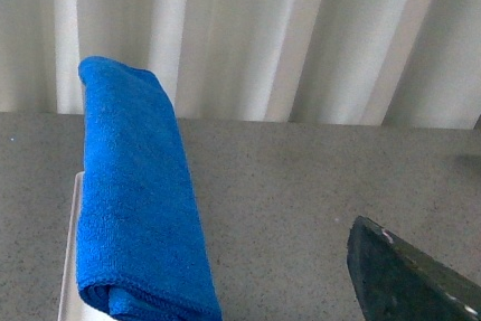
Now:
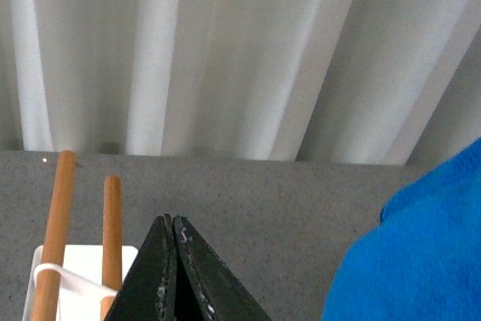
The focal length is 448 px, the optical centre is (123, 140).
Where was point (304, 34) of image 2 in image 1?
[288, 8]
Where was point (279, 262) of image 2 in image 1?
[271, 187]
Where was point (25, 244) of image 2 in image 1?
[66, 173]
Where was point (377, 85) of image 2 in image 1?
[351, 54]
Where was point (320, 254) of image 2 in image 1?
[305, 182]
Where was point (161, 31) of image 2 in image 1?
[174, 8]
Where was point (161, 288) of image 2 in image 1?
on the gripper
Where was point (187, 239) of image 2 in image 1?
on the gripper
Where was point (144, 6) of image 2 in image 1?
out of view
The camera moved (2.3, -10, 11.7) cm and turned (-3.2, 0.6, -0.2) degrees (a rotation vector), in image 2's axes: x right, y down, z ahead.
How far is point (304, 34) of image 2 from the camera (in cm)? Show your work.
Same point in image 1: (288, 8)
Lens distortion: small
Without the rotation = (288, 8) rotated by (3.2, -0.6, 0.2) degrees = (286, -19)
Shift in y = -19 - 34 = -53 px
Pixels from centre = -19 - 140 = -159 px
Depth = (focal length * move down - pixels from centre * move ahead) / shift = (448 * (-10) - (-159) * 11.7) / (-53) = (-4480 - (-1860.3)) / (-53) = -2619.7 / (-53) = 49.4 cm
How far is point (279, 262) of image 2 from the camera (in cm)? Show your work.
Same point in image 1: (271, 187)
Lens distortion: small
Without the rotation = (271, 187) rotated by (3.2, -0.6, 0.2) degrees = (265, 162)
Shift in y = 162 - 262 = -100 px
Pixels from centre = 162 - 140 = 22 px
Depth = (focal length * move down - pixels from centre * move ahead) / shift = (448 * (-10) - 22 * 11.7) / (-100) = (-4480 - 257.4) / (-100) = -4737.4 / (-100) = 47.4 cm
